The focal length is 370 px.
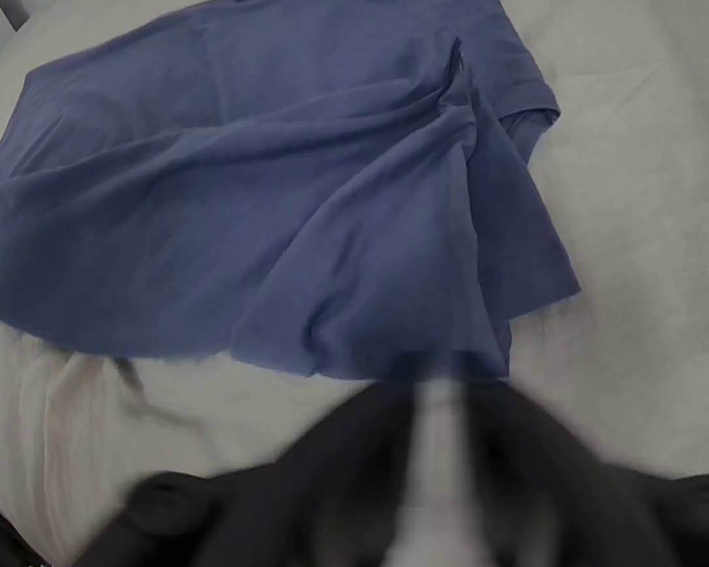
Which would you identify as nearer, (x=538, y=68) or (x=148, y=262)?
(x=538, y=68)

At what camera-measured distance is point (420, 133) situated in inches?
6.20

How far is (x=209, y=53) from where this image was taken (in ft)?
0.847

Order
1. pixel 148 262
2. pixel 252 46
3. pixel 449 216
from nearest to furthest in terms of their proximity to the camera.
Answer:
pixel 449 216
pixel 148 262
pixel 252 46

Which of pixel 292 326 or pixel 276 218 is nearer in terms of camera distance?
pixel 292 326

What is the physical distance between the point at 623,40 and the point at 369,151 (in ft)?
0.653

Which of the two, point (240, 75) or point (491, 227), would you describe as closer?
point (491, 227)

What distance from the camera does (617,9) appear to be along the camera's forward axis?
0.174 meters

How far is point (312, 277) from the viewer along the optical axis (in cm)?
16.2

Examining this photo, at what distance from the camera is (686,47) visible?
0.149 metres

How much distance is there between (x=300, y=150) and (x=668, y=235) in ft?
0.649

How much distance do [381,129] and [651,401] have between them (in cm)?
18.5

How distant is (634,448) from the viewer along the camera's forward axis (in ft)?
0.379

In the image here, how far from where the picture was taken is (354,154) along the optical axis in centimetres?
18.5

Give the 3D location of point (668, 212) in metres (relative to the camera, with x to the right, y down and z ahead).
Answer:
(0.154, -0.028, 0.135)

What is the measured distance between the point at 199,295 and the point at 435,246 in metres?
0.125

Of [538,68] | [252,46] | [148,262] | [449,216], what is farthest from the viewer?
[252,46]

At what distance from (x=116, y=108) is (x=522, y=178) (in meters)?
0.330

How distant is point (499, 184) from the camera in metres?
0.156

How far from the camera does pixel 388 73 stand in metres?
0.194

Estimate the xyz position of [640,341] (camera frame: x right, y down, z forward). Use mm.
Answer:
(119, 32, 127)

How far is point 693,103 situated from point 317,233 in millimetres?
240

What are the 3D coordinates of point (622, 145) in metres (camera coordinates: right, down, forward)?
(0.143, -0.069, 0.152)
